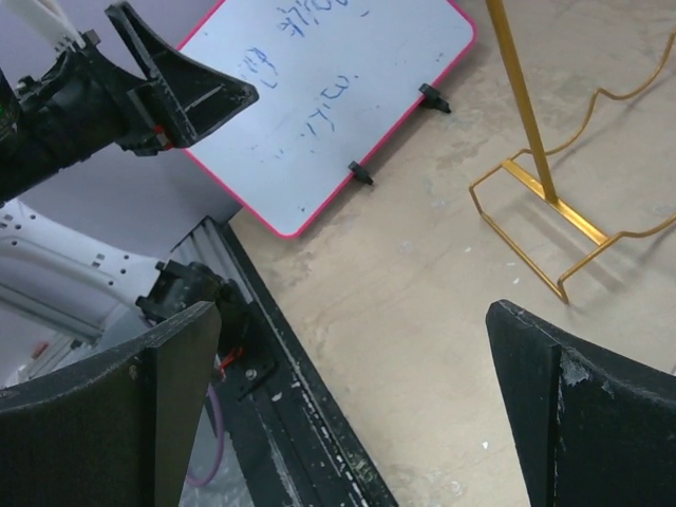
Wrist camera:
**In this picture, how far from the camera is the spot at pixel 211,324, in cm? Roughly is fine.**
14 cm.

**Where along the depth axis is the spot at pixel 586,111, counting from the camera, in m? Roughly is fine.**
0.53 m.

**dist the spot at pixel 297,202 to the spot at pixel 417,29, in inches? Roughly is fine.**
12 in.

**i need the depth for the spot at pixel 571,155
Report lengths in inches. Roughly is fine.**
20 in.

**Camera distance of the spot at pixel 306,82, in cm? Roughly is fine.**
65 cm.

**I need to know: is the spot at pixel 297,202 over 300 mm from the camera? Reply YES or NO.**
YES.

